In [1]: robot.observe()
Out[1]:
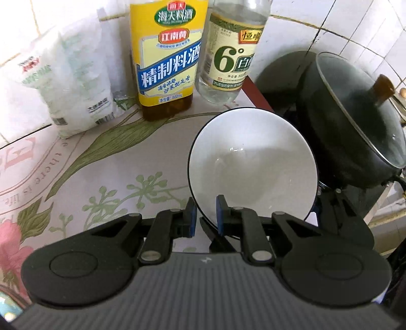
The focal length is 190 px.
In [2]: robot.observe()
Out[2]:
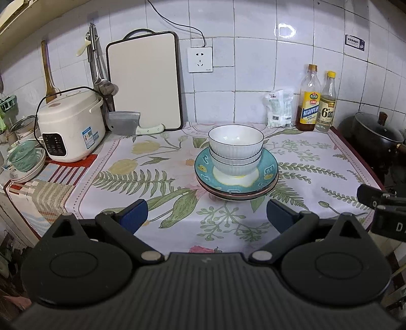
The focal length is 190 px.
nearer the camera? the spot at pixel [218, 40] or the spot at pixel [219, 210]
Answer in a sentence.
The spot at pixel [218, 40] and the spot at pixel [219, 210] differ in depth, and the closer of them is the spot at pixel [219, 210].
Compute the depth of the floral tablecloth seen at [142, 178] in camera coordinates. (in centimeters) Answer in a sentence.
Relative to the camera, the floral tablecloth seen at [142, 178] sits at a depth of 50cm.
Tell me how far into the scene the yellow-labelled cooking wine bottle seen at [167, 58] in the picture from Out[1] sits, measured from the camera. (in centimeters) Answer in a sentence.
The yellow-labelled cooking wine bottle seen at [167, 58] in the picture from Out[1] is at a depth of 17cm.
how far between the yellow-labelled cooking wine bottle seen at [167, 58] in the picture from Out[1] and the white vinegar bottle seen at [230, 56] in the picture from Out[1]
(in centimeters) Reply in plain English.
Straight-line distance, the yellow-labelled cooking wine bottle seen at [167, 58] in the picture from Out[1] to the white vinegar bottle seen at [230, 56] in the picture from Out[1]: 8cm.
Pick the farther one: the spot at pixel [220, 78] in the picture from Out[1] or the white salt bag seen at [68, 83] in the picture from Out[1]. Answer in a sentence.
Between the white salt bag seen at [68, 83] in the picture from Out[1] and the spot at pixel [220, 78] in the picture from Out[1], the one that lies farther from the camera is the spot at pixel [220, 78] in the picture from Out[1].
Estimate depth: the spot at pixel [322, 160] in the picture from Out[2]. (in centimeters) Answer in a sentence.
Relative to the camera, the spot at pixel [322, 160] in the picture from Out[2] sits at a depth of 51cm.
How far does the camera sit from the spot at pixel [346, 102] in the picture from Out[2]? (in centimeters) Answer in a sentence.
The camera is separated from the spot at pixel [346, 102] in the picture from Out[2] by 64cm.
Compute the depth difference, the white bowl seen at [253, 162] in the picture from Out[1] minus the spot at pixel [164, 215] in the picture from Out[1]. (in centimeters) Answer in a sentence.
The depth of the white bowl seen at [253, 162] in the picture from Out[1] exceeds that of the spot at pixel [164, 215] in the picture from Out[1] by 10cm.
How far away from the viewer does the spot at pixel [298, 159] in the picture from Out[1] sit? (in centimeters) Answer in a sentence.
The camera sees the spot at pixel [298, 159] in the picture from Out[1] at a depth of 17cm.
